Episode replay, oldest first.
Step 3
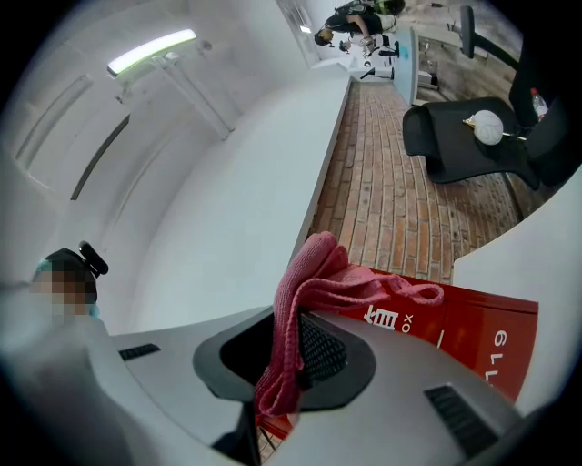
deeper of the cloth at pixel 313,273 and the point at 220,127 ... point at 220,127
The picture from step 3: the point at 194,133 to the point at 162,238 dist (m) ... 1.4
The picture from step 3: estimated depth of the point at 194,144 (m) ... 1.4
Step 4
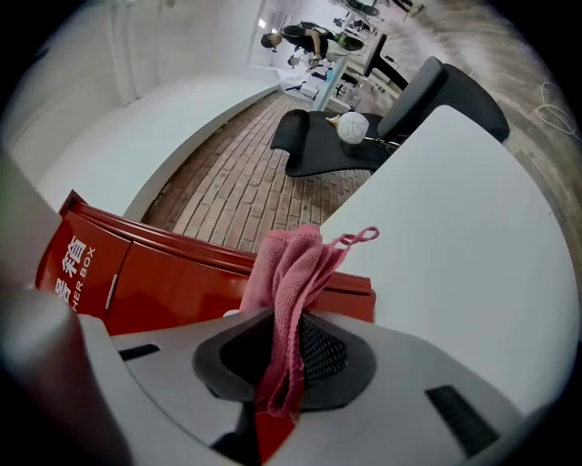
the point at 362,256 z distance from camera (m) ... 0.2
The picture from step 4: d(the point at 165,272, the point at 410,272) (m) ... 0.3
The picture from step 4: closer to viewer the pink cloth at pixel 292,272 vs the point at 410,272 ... pink cloth at pixel 292,272
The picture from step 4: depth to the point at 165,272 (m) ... 0.1
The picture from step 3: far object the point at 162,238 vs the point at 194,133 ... point at 194,133
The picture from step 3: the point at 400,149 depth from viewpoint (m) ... 0.7
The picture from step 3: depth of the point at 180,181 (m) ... 1.4
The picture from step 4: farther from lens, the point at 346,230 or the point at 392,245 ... point at 346,230
